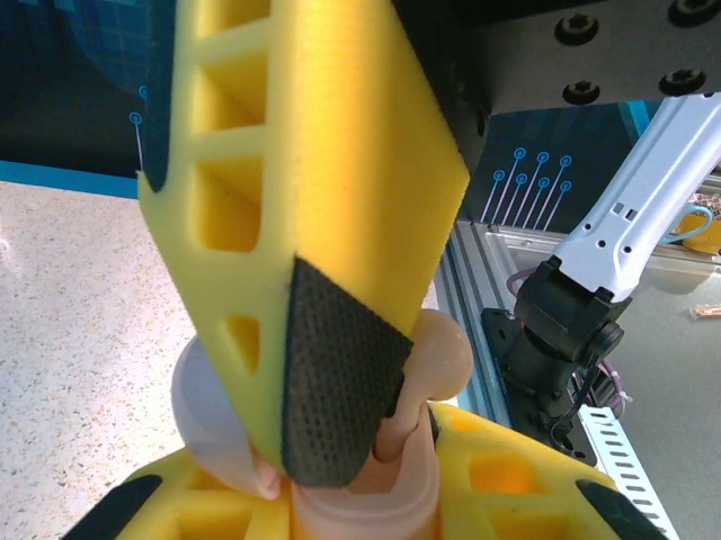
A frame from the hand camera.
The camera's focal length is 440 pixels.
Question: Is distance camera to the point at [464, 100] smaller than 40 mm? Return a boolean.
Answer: false

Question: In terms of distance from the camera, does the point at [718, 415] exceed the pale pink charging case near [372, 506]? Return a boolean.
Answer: true

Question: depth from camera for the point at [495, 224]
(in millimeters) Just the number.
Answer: 717

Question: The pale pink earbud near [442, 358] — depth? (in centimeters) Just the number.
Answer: 6.8

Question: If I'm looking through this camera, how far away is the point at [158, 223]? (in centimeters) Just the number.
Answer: 5.1

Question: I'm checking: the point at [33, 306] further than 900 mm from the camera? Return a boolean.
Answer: false

